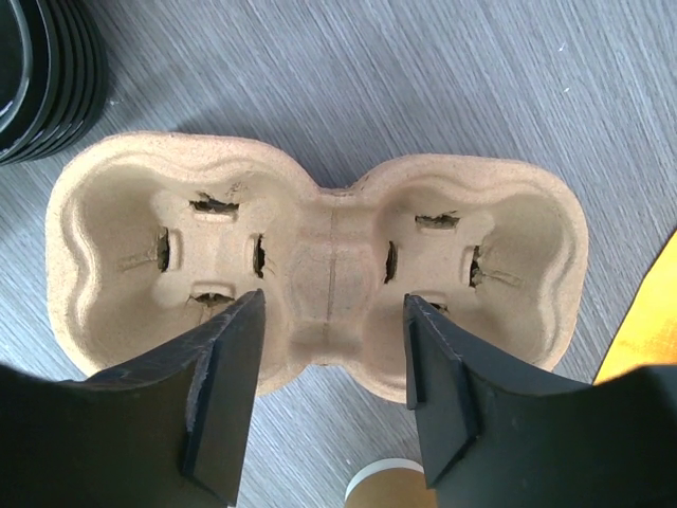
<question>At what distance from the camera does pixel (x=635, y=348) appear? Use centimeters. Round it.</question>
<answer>approx. 26 centimeters</answer>
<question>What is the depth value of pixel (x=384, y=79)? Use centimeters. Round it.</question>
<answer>approx. 21 centimeters</answer>
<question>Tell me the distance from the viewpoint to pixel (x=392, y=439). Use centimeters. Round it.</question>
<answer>approx. 26 centimeters</answer>
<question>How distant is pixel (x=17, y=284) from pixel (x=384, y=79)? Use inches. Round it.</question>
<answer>approx. 9 inches</answer>
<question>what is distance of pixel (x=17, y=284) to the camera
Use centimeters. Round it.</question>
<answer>approx. 22 centimeters</answer>
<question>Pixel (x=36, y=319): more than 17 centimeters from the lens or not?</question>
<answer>yes</answer>
